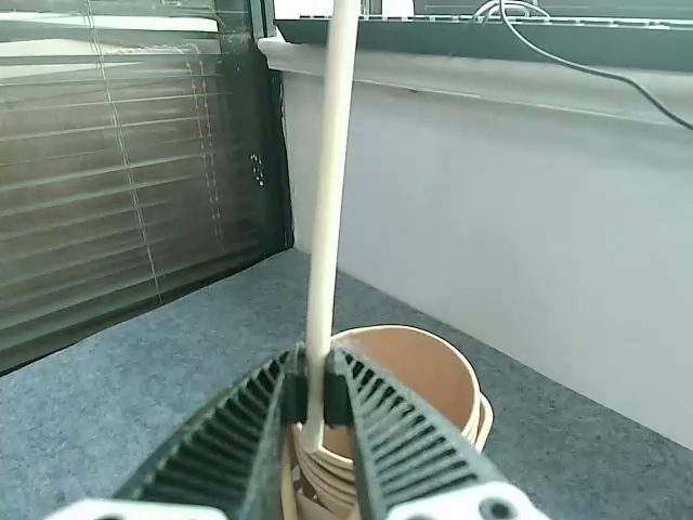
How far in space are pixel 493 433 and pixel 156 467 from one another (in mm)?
362

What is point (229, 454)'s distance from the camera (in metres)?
0.09

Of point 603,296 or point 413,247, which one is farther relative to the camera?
point 413,247

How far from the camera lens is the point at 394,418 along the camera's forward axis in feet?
0.32

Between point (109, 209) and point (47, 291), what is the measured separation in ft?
0.34

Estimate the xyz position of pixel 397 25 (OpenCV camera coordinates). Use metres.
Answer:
(0.031, -0.186, 0.388)

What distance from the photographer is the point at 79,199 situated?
19.14 inches

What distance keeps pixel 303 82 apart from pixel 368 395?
0.51 m

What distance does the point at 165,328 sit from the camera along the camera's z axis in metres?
0.53

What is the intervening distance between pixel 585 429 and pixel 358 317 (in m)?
0.24

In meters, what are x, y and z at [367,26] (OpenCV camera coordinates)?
(0.007, -0.197, 0.413)

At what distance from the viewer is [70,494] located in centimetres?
35.7

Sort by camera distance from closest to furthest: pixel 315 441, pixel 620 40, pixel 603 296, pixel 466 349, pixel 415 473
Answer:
1. pixel 415 473
2. pixel 315 441
3. pixel 620 40
4. pixel 603 296
5. pixel 466 349

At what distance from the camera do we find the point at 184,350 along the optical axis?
0.50 meters

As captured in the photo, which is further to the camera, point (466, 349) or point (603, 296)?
point (466, 349)

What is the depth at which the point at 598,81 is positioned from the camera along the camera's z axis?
0.989 feet

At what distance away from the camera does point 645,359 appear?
37.4 centimetres
